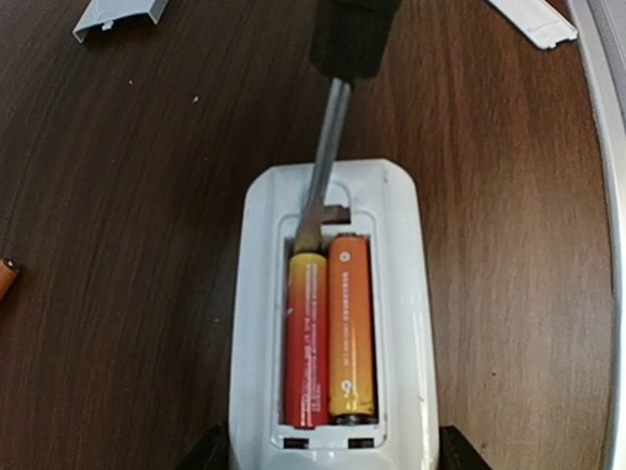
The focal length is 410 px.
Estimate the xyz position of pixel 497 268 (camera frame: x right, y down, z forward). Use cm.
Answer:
(5.4, 1.0, 11.3)

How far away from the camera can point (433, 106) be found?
0.444ft

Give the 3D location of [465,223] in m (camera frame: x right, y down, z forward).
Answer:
(0.046, -0.004, 0.119)

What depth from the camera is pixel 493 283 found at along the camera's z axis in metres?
0.112

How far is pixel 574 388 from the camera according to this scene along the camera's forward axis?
0.096 metres

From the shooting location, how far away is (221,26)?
0.561 feet

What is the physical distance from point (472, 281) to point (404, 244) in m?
0.033

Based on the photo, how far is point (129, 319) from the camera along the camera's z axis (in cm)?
13.0

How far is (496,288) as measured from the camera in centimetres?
11.1

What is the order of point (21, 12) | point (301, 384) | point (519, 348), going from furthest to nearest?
point (21, 12), point (519, 348), point (301, 384)

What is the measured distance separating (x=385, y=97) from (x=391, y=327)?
88 mm

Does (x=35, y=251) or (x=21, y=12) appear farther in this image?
(x=21, y=12)

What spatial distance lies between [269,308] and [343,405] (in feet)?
0.088

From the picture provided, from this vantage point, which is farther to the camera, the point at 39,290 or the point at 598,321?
the point at 39,290

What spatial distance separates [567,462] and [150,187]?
0.542 feet

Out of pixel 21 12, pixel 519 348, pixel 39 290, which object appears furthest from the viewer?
pixel 21 12

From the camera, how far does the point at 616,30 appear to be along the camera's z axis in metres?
0.133

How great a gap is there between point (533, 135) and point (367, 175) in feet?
0.222

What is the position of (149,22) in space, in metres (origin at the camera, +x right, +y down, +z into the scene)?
(-0.086, -0.110, 0.186)

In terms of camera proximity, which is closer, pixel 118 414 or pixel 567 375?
pixel 567 375

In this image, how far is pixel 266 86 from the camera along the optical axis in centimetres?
15.2

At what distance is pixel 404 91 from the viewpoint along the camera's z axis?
0.458ft

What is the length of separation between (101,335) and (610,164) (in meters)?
0.187
